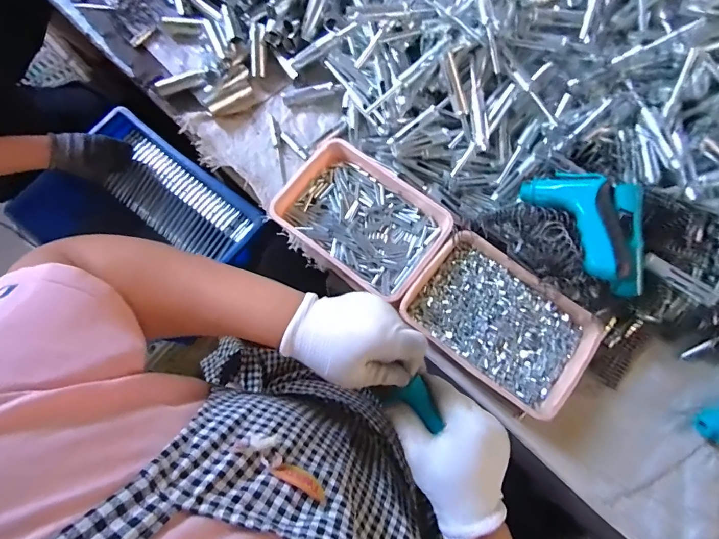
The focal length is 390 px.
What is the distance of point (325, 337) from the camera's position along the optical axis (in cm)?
31.9

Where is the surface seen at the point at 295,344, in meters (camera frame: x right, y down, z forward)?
(-0.053, 0.062, 0.320)

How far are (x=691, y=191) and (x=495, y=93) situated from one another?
9.73 inches

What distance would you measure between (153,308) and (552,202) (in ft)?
1.391

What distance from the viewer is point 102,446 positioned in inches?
8.48

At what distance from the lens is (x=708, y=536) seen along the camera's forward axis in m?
0.410

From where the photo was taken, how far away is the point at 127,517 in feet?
0.633

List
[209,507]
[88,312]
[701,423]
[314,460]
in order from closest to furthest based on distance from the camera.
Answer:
[209,507]
[88,312]
[314,460]
[701,423]

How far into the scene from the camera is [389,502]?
33.7 cm

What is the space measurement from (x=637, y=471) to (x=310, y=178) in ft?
1.700

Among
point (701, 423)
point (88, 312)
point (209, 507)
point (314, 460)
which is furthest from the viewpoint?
point (701, 423)

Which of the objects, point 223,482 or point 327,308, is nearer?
point 223,482

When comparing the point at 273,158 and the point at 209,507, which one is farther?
the point at 273,158

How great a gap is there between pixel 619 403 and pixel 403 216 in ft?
1.109

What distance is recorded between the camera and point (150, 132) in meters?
0.745

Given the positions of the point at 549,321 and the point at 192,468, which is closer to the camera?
the point at 192,468

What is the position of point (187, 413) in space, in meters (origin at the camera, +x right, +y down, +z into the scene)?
(-0.125, 0.105, 0.283)

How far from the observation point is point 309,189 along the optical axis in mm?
514

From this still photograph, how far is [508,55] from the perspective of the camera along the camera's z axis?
498mm

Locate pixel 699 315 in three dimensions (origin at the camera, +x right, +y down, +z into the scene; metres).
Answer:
(0.401, 0.054, 0.457)

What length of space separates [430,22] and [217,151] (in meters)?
0.327

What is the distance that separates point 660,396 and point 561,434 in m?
0.126

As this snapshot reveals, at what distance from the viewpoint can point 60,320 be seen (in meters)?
0.261
